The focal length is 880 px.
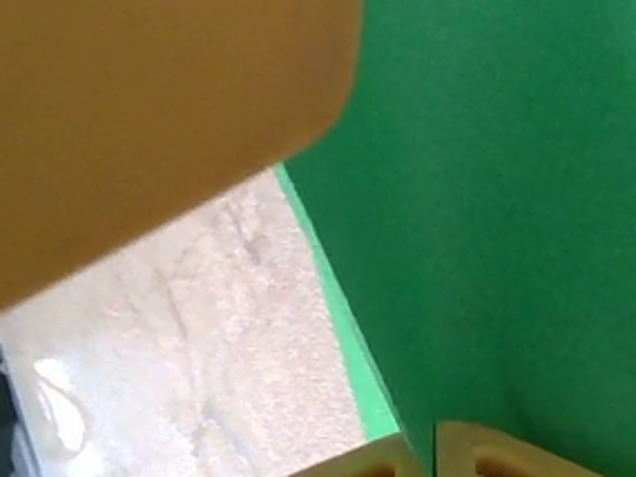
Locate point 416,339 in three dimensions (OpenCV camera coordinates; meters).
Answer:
(0.010, 0.010, 0.086)

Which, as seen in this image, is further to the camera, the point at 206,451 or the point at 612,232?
the point at 206,451

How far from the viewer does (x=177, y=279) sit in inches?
7.24

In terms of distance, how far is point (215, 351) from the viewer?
0.561 ft

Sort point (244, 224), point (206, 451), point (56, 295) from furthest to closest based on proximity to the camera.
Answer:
1. point (56, 295)
2. point (206, 451)
3. point (244, 224)

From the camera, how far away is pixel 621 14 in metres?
0.070

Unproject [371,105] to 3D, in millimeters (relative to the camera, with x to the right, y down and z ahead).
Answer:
(5, -12, 81)

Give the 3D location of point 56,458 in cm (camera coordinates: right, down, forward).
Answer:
(-8.3, 7.0, 30.5)

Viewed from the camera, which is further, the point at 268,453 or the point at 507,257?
the point at 268,453

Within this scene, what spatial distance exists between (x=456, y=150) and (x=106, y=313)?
16.7 centimetres

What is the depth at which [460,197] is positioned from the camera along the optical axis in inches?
3.23

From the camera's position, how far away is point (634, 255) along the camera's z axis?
7.4 cm

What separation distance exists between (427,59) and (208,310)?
101 millimetres

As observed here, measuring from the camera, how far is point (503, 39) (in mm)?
77

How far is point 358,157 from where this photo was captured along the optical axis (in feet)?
0.270

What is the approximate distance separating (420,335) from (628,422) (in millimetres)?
21

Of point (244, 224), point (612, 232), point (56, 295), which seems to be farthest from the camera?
point (56, 295)

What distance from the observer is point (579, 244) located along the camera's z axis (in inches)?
3.05

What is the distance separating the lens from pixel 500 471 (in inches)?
3.28

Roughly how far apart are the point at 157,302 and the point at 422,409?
11.7 centimetres

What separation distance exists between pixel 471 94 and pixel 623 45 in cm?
1.5
